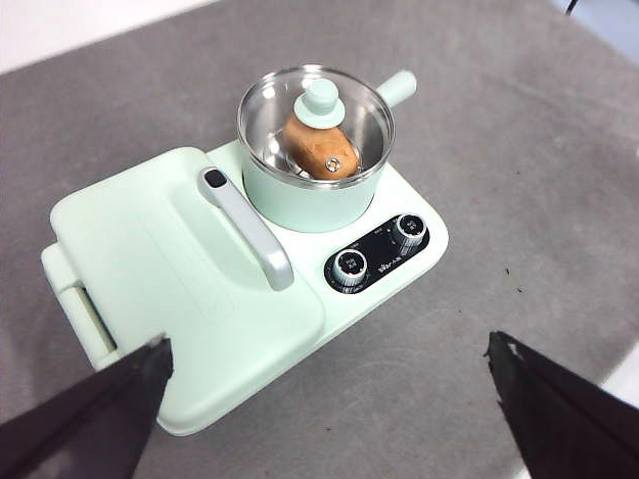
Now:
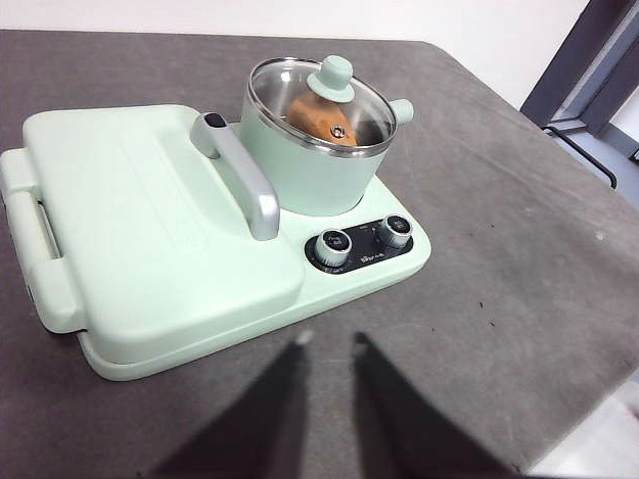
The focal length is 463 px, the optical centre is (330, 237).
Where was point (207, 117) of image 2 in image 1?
[207, 177]
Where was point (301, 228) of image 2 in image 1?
[316, 250]
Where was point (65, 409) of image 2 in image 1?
[155, 454]
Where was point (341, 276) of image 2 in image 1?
[363, 293]
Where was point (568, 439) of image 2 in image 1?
hidden
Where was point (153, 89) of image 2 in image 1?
[155, 102]
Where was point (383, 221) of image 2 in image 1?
[397, 222]
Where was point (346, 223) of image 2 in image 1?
[359, 231]
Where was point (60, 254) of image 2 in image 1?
[115, 346]
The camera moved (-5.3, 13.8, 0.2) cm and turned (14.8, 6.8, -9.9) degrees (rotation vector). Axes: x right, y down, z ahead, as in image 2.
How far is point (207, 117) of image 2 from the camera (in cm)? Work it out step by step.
Match in image 1: (207, 177)
Lens distortion: small
Corrected for the turn = (207, 177) rotated by (-14.8, -6.8, 9.9) degrees = (149, 271)
Disparity in y = 271 - 117 = 154 px
Pixels from centre = 271 - 237 = 34 px
Depth = (focal length × move down - pixels from centre × move ahead) / disparity = (463 × 13.8 - 34 × 0.2) / 154 = (6389.4 - 6.8) / 154 = 6382.6 / 154 = 41.4 cm
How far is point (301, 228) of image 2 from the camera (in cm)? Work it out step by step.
Match in image 1: (316, 250)
Lens distortion: small
Corrected for the turn = (316, 250) rotated by (-14.8, -6.8, 9.9) degrees = (246, 366)
Disparity in y = 366 - 228 = 138 px
Pixels from centre = 366 - 237 = 129 px
Depth = (focal length × move down - pixels from centre × move ahead) / disparity = (463 × 13.8 - 129 × 0.2) / 138 = (6389.4 - 25.8) / 138 = 6363.6 / 138 = 46.1 cm
